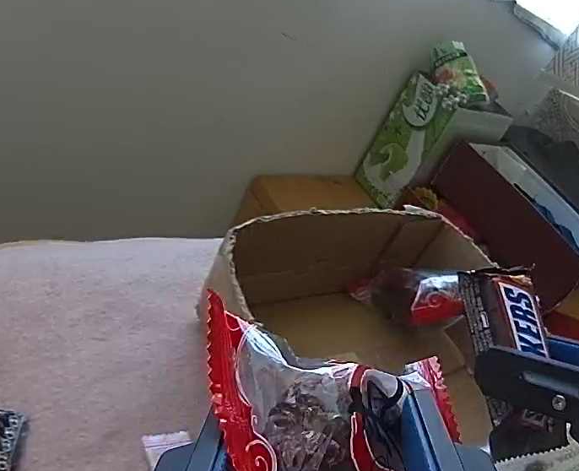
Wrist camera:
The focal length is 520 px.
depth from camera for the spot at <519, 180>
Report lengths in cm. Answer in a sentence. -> The spot at <519, 180> appears at a camera distance of 88.3 centimetres.
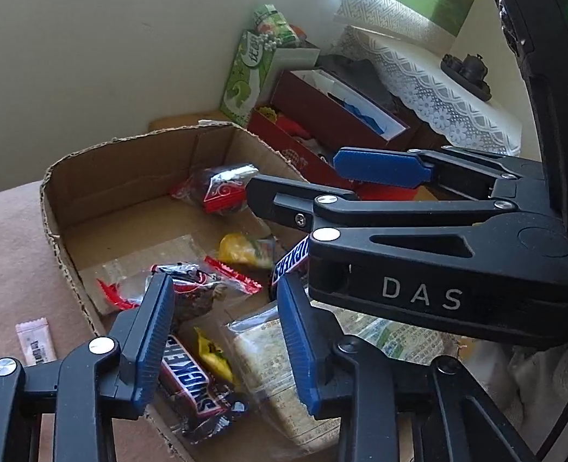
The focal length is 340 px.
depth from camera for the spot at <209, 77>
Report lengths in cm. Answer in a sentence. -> The spot at <209, 77> appears at a camera distance of 76.2 centimetres.
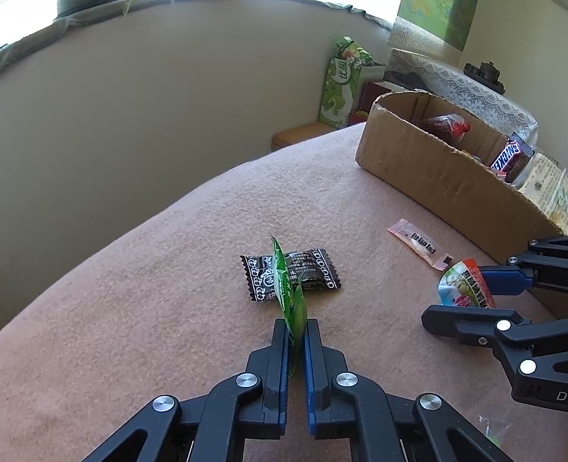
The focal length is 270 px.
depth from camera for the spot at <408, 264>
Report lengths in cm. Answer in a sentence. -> The spot at <408, 264> appears at a camera distance of 16.2 centimetres.
